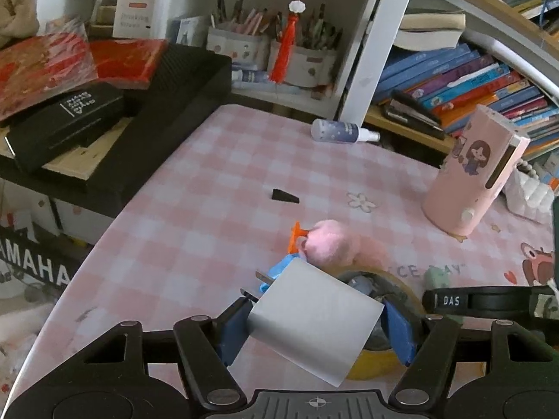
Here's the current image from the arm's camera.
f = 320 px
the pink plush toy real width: 0.03 meters.
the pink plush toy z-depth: 0.25 meters.
